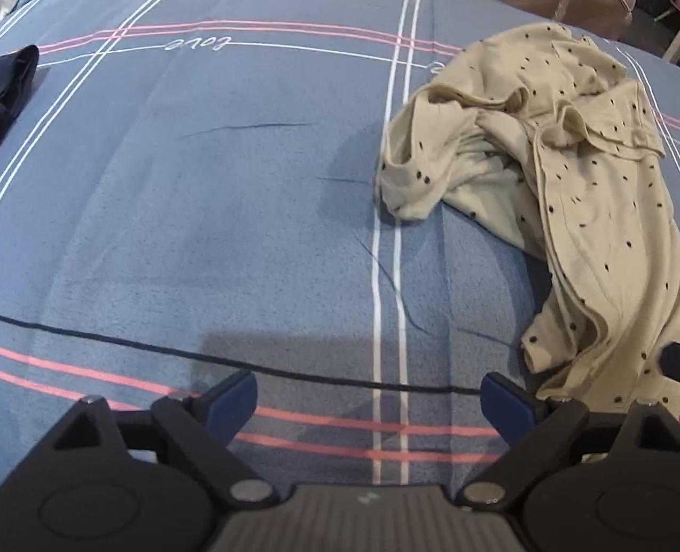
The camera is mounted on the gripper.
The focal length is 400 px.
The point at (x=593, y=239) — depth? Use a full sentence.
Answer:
Seen from the camera, the point at (x=593, y=239) lies at a depth of 21 cm.
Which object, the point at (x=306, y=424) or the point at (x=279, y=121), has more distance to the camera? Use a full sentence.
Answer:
In terms of distance to the camera, between the point at (x=306, y=424) and the point at (x=279, y=121) the larger belongs to the point at (x=279, y=121).
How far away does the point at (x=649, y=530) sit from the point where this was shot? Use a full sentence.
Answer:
The point at (x=649, y=530) lies at roughly 4 cm from the camera.
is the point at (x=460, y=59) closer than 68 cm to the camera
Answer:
yes
